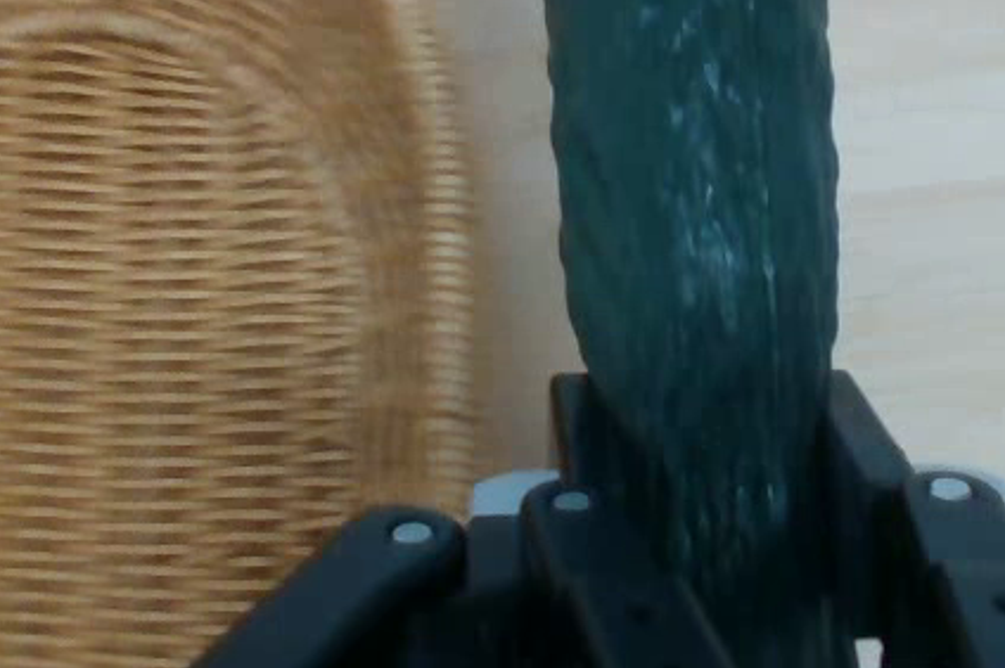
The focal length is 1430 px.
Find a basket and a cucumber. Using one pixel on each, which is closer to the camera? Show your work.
Basket: pixel (122, 342), depth ≈ 34.5 cm
Cucumber: pixel (693, 150), depth ≈ 17.3 cm
Comparison: 17.3 < 34.5
Closer to the camera: cucumber
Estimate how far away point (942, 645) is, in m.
0.12
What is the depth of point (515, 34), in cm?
34.5
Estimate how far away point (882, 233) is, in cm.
31.6
